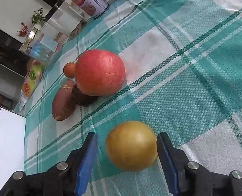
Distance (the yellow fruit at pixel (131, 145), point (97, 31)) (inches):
12
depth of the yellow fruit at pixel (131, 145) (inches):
5
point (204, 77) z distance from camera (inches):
5
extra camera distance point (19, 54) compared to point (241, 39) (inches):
99
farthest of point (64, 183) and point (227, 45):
point (227, 45)
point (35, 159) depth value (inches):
12
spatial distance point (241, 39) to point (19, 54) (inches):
137
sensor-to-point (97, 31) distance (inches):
14
